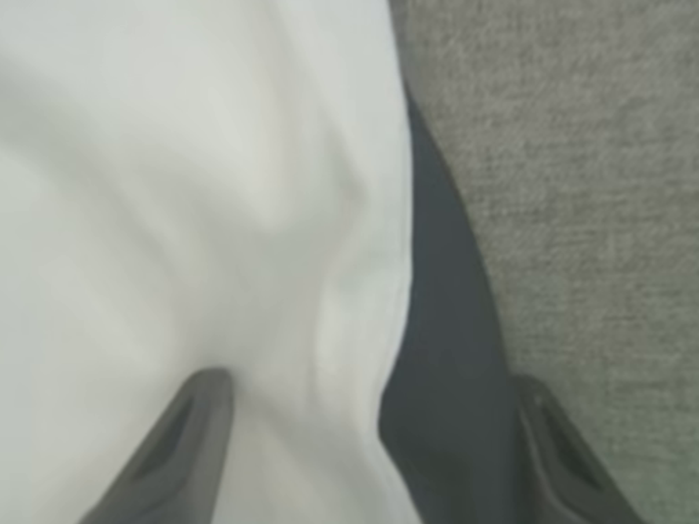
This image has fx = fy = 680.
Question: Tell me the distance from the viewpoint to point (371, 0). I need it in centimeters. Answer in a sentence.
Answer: The distance between the lens and point (371, 0) is 10.2 cm.

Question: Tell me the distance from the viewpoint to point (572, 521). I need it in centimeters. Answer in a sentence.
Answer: The distance between the lens and point (572, 521) is 7.6 cm.

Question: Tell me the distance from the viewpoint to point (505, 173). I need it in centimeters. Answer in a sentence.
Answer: The distance between the lens and point (505, 173) is 9.6 cm.

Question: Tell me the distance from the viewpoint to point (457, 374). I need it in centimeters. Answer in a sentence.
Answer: The distance between the lens and point (457, 374) is 9.3 cm.

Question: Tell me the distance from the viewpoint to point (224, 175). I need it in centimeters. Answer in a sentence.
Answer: The distance between the lens and point (224, 175) is 10.6 cm.

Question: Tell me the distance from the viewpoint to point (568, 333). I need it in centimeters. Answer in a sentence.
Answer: The distance between the lens and point (568, 333) is 9.2 cm.

